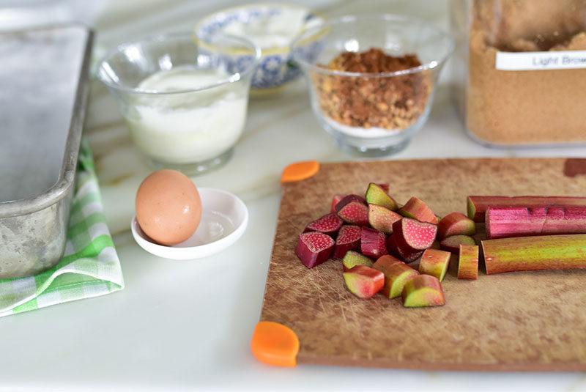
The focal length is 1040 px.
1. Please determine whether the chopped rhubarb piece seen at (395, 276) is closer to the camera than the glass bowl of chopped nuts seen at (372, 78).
yep
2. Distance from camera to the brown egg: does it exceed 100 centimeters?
nope
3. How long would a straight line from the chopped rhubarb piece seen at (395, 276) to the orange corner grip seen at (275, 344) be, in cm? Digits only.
9.6
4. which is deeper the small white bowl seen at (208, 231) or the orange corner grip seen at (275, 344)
small white bowl
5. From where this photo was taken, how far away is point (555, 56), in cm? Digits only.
81.2
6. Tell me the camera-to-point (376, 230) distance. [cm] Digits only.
74.6
